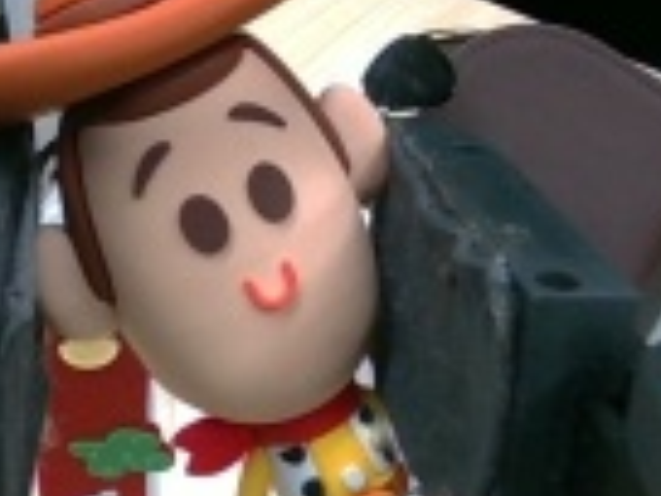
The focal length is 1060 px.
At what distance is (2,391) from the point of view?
0.241ft

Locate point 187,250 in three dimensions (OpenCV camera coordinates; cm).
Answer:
(-1.1, 0.0, 7.8)

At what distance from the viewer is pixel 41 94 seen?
77 mm

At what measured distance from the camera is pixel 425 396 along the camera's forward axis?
9.1 cm

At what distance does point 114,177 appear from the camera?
0.078 metres

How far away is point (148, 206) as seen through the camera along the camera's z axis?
7.8cm

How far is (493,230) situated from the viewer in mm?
83

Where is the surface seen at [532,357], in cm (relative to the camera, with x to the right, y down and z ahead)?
(1.3, 0.7, 7.7)

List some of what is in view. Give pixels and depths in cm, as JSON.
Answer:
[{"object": "small cowboy figure keychain", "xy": [240, 255], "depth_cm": 7.9}]

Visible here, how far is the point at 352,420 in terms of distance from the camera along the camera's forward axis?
0.090 m

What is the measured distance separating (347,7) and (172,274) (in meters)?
0.483

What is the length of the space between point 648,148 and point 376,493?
267 mm

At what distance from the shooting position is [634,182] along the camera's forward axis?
335mm

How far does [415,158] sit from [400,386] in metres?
0.020

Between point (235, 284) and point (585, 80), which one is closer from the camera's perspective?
point (235, 284)

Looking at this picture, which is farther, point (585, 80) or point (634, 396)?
point (585, 80)
